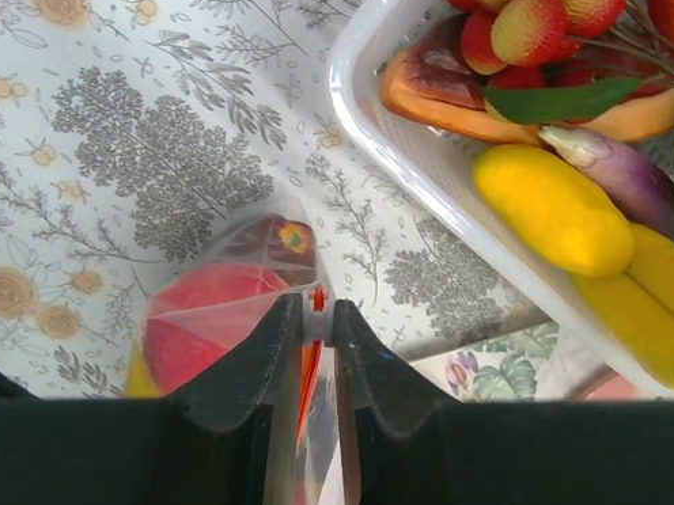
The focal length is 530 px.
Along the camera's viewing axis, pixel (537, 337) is 0.463 m out.
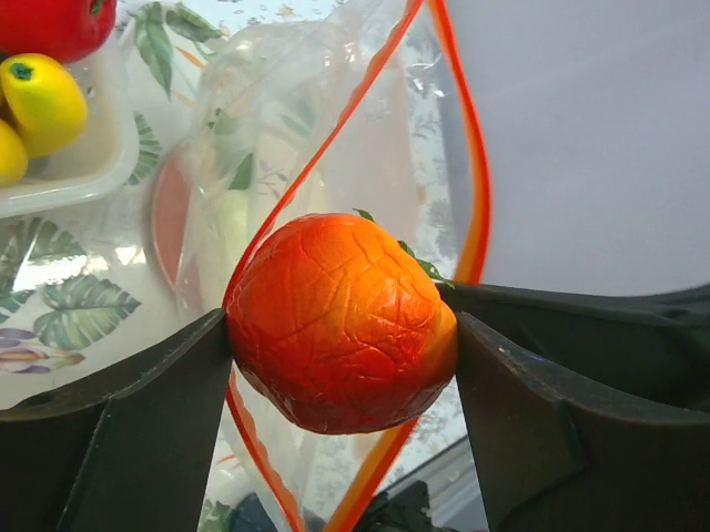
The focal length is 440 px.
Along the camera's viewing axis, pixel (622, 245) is 0.533 m out.
